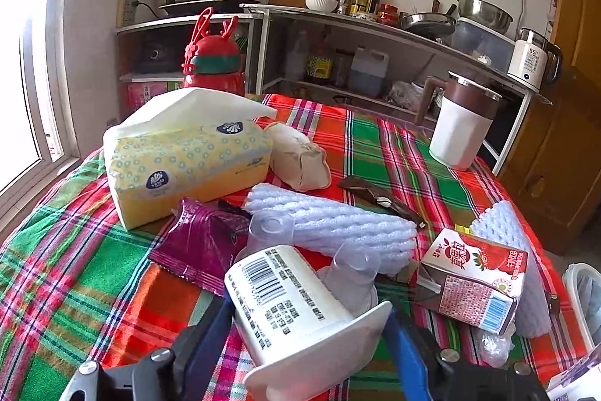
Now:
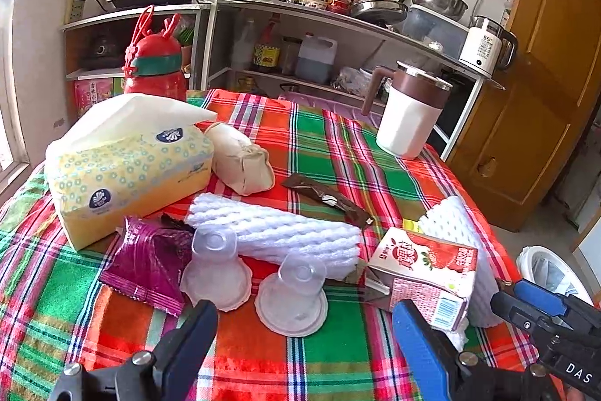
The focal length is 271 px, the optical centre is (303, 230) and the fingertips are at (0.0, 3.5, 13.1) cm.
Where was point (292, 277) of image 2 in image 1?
[346, 265]
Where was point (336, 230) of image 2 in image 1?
[392, 222]
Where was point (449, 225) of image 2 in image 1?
[500, 229]
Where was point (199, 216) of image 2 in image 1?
[256, 203]
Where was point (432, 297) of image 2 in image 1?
[482, 297]
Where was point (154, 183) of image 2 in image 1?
[212, 171]
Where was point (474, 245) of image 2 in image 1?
[525, 249]
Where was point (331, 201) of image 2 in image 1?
[385, 203]
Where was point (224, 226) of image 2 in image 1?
[282, 213]
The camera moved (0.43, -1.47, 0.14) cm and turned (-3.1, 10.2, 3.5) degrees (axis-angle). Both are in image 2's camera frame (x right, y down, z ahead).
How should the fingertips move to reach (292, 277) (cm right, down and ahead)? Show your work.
Same point in image 1: (346, 265)
Lens distortion: small
Without the rotation = (346, 265) rotated by (3.1, -10.2, -3.5) degrees = (299, 249)
Disparity in y = 249 - 277 = -28 px
Pixels from centre = 249 - 230 = 19 px
Depth = (focal length * move down - pixels from centre * move ahead) / disparity = (271 * (-1.47) - 19 * 0.14) / (-28) = (-398.37 - 2.66) / (-28) = -401.03 / (-28) = 14.3 cm
Right of the camera = (x - centre x) * depth / focal length = (292 - 303) * 14.3 / 271 = -0.6 cm
Down from the camera = (y - centre y) * depth / focal length = (277 - 230) * 14.3 / 271 = 2.5 cm
Offset = (right, down, depth) - fingertips = (-0.6, 2.5, 14.3) - (0.0, 3.5, 13.1) = (-0.6, -1.0, 1.2) cm
Is that point where the fingertips would close? maybe
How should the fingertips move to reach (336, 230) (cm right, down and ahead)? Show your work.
Same point in image 1: (392, 222)
Lens distortion: small
Without the rotation = (392, 222) rotated by (3.1, -10.2, -3.5) degrees = (340, 204)
Disparity in y = 204 - 230 = -26 px
Pixels from centre = 204 - 230 = -26 px
Depth = (focal length * move down - pixels from centre * move ahead) / disparity = (271 * (-1.47) - (-26) * 0.14) / (-26) = (-398.37 - (-3.64)) / (-26) = -394.73 / (-26) = 15.2 cm
Right of the camera = (x - centre x) * depth / focal length = (336 - 303) * 15.2 / 271 = 1.9 cm
Down from the camera = (y - centre y) * depth / focal length = (230 - 230) * 15.2 / 271 = 0.0 cm
Offset = (right, down, depth) - fingertips = (1.9, 0.0, 15.2) - (0.0, 3.5, 13.1) = (1.9, -3.5, 2.1) cm
Is that point where the fingertips would close? no
